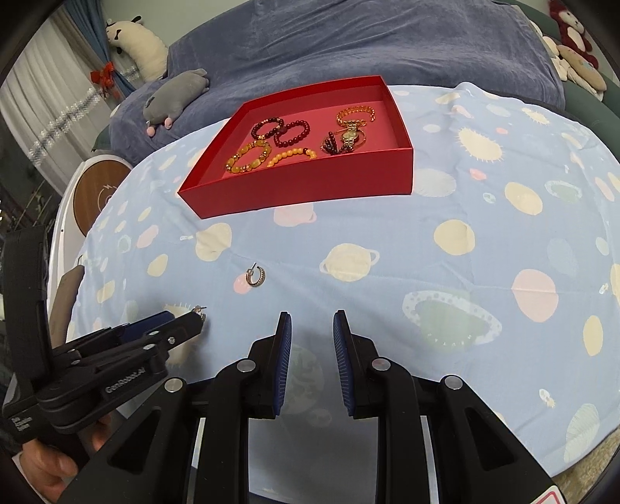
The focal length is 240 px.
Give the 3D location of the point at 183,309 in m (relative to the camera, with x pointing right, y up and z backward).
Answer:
(-0.122, -0.047, -0.204)

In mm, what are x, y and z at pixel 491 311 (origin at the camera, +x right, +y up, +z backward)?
(124, -34, -129)

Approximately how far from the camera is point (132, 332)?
0.14 m

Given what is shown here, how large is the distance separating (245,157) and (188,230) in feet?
0.45

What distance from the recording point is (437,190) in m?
0.20

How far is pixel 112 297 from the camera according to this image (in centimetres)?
25.3

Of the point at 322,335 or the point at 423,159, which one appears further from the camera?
the point at 423,159

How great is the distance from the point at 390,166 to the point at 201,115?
1.02 meters

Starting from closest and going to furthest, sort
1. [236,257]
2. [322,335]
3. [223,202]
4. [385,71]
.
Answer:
[322,335] < [236,257] < [223,202] < [385,71]

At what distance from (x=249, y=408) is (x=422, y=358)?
11.2 cm

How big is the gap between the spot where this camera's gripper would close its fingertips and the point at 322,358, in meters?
0.04

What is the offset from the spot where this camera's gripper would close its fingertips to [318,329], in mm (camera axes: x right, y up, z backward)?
(4, -11, -32)

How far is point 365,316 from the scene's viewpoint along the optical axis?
156 millimetres

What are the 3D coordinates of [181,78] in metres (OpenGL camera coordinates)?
(-0.704, 0.991, -0.873)

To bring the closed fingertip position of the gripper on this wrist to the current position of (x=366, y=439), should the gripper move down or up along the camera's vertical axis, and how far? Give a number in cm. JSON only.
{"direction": "down", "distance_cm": 7.1}

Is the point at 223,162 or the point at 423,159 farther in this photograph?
the point at 223,162

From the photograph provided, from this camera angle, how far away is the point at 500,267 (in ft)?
0.46

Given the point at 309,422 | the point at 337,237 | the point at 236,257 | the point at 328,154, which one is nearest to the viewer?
the point at 309,422

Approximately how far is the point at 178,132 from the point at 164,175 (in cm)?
70.9

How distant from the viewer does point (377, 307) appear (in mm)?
158

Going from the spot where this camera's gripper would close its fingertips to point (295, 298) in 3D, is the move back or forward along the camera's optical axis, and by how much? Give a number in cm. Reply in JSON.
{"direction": "forward", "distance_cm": 5.0}

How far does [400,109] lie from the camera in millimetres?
297

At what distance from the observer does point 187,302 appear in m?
0.21

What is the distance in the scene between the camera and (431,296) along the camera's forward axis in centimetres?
15.0

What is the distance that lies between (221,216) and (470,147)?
303 millimetres

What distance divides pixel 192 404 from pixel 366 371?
2.43 inches
